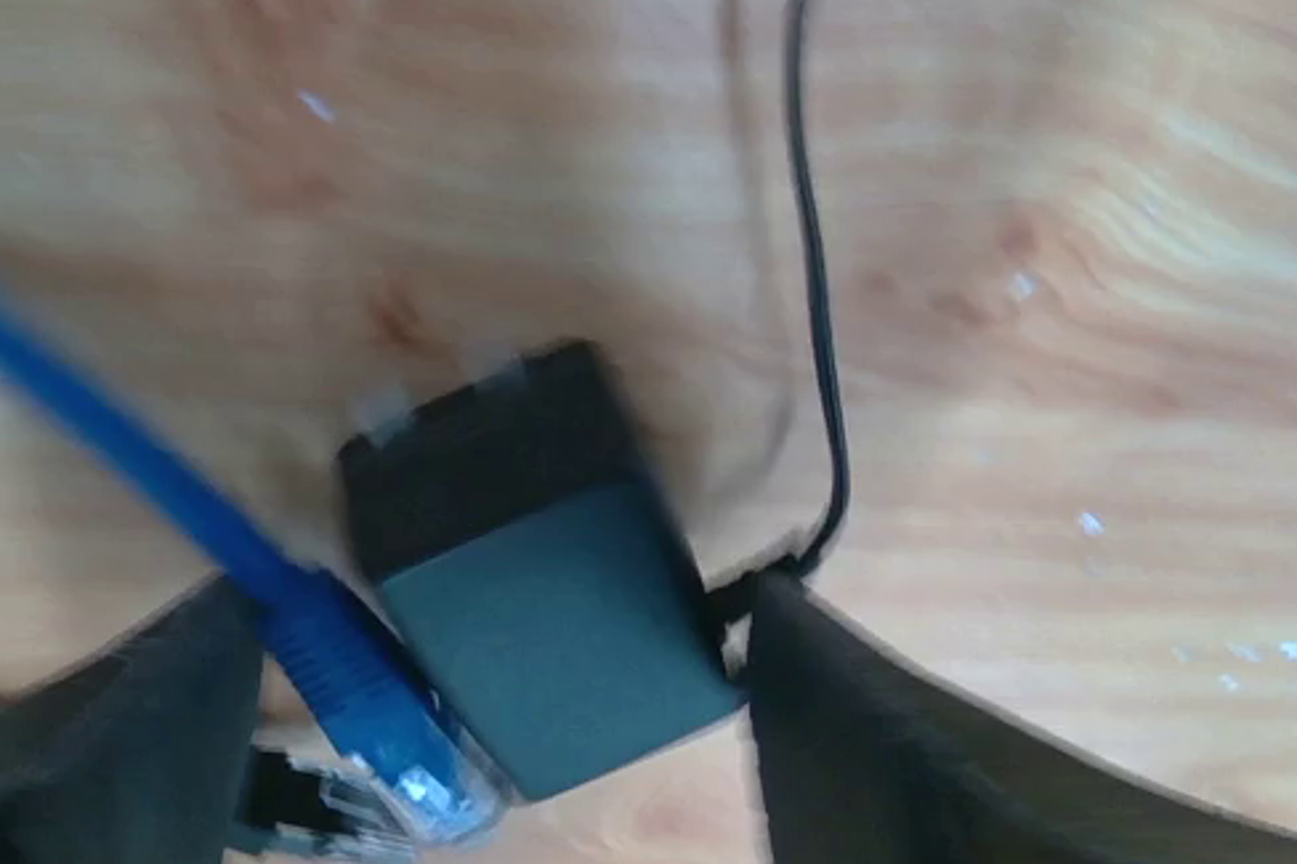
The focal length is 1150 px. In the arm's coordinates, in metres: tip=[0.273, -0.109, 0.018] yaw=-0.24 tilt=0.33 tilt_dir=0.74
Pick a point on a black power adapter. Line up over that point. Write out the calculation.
Black power adapter: pixel (524, 556)
Spot straight below the gripper: (498, 594)
Gap right in the picture ≈ 0.000 m
Gap up in the picture ≈ 0.017 m
Picture right, in the arm's axes = (cos(yaw), sin(yaw)) = (cos(-0.24), sin(-0.24)) = (0.971, -0.238)
Picture up, in the arm's axes = (-sin(yaw), cos(yaw)) = (0.238, 0.971)
Move = gap right × picture right + gap up × picture up = 0.000 × (0.971, -0.238) + 0.017 × (0.238, 0.971) = (0.004, 0.017) m
New position = tip + move = (0.273, -0.109) + (0.004, 0.017) = (0.277, -0.092) m
Length of the move = √(0.004² + 0.017²) = 0.017 m
Lined up before the move (within 0.02 m)? 0.017 < 0.02, so yes
